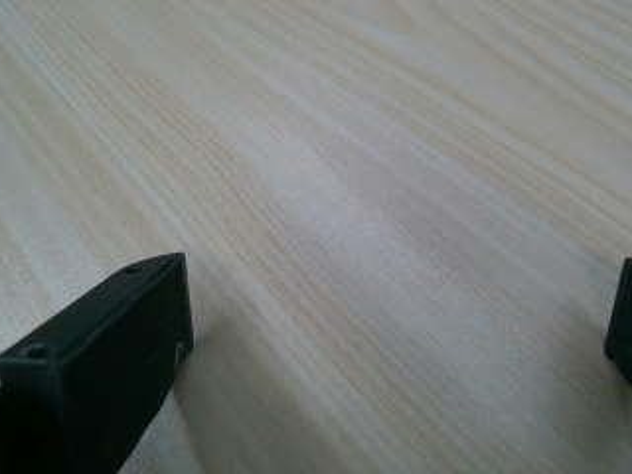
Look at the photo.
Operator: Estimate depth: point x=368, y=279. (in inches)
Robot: It's roughly 4.1 in from the lens.
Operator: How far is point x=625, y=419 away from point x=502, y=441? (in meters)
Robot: Estimated: 0.027 m.
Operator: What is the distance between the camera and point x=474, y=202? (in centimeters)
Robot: Close to 11.1 cm.
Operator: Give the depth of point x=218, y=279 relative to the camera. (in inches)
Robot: Point x=218, y=279 sits about 4.2 in away.
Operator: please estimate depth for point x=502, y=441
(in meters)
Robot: 0.085 m or so.
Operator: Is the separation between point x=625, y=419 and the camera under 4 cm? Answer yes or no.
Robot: no
